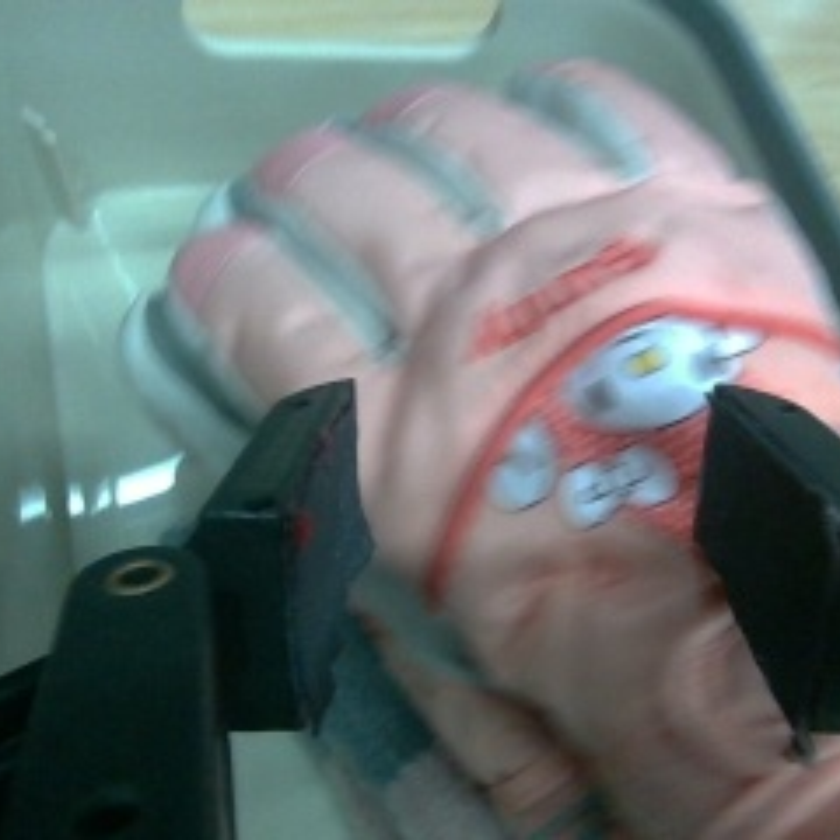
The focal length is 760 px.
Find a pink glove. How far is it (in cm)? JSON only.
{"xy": [519, 260], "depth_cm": 12.1}
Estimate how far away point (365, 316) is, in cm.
12.3
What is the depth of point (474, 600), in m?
0.114
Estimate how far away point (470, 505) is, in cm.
11.3
